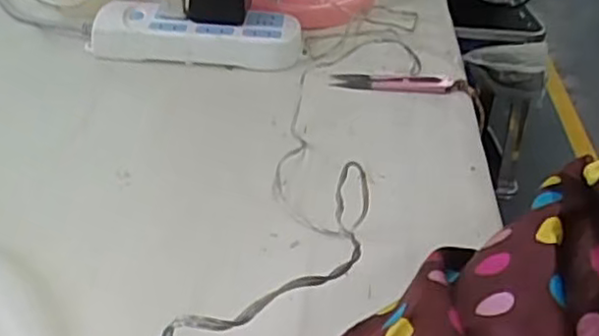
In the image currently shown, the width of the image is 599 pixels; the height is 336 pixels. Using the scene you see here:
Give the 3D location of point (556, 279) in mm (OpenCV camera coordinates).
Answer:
(105, 45, 283)

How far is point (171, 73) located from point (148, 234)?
21.4 centimetres

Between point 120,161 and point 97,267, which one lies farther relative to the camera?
point 120,161

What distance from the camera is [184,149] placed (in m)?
0.484

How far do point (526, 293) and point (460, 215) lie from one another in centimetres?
15.7

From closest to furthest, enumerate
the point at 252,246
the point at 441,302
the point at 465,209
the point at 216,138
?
the point at 441,302 → the point at 252,246 → the point at 465,209 → the point at 216,138

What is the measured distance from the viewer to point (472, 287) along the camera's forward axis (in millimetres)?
311

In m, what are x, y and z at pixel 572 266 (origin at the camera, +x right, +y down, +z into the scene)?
(0.121, 0.043, 0.306)

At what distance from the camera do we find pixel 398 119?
541 millimetres

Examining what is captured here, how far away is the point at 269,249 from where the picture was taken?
1.340ft

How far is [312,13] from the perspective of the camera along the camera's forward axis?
66.4 cm

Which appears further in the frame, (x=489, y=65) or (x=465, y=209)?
(x=489, y=65)

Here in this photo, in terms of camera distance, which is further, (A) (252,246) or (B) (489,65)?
(B) (489,65)

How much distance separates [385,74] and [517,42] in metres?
0.965

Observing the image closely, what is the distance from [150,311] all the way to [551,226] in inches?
8.05

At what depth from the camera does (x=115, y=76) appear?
0.571m

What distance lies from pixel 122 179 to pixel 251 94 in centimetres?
14.8

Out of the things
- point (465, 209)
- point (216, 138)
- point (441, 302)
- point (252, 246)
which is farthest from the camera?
point (216, 138)

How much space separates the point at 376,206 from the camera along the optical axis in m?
0.442

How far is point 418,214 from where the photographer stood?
0.445 meters

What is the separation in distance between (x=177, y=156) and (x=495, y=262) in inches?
9.57

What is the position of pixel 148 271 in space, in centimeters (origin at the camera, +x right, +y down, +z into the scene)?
(-8.6, 5.9, 38.4)

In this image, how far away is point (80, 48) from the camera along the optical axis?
1.963ft
